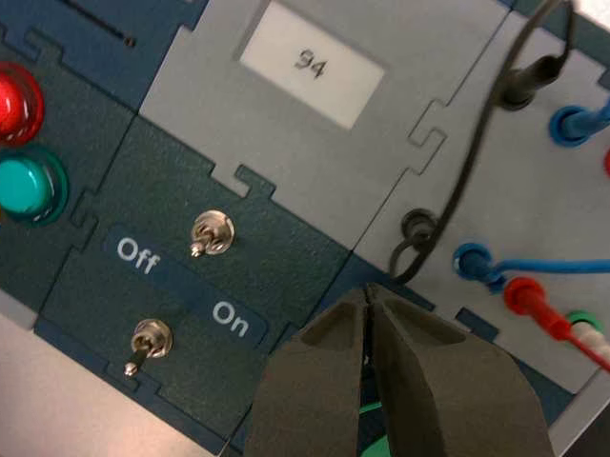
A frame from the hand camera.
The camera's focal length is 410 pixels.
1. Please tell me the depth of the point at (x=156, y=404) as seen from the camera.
17.9cm.
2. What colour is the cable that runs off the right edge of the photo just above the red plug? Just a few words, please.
Bright blue
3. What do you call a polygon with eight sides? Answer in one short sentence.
A polygon with eight sides is called an octagon.
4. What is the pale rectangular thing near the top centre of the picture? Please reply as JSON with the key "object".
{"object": "small display showing a number"}
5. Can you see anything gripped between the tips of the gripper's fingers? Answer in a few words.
Nothing visible at the tips
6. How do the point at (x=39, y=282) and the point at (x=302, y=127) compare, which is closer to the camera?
The point at (x=302, y=127).
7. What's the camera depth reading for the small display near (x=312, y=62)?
14.5cm.
